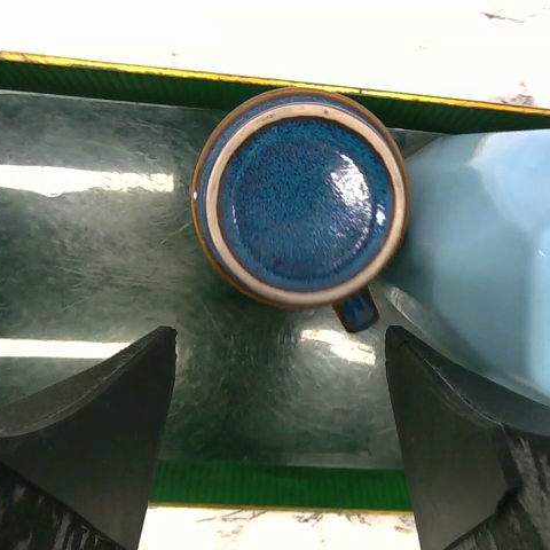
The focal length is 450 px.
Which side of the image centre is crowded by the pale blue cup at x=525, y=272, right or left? right
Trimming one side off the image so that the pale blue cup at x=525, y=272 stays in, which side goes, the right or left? left
